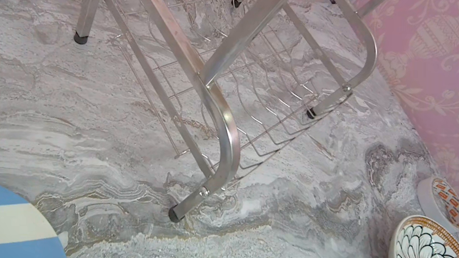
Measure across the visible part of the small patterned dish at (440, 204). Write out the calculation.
True span ≈ 9.7 cm
Edges: (426, 178), (454, 229)
Span in the image = sqrt((454 - 426)^2 + (229 - 178)^2) = 58 px
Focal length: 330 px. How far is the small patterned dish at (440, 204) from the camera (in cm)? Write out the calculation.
Distance from the camera = focal length * true span / span in the image = 330 * 9.7 / 58 = 55.2 cm
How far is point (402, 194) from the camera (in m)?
0.568
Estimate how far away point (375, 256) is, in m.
0.470
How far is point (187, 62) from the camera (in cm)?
26.2
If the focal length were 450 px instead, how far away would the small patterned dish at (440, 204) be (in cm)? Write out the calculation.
Distance from the camera = focal length * true span / span in the image = 450 * 9.7 / 58 = 75.3 cm
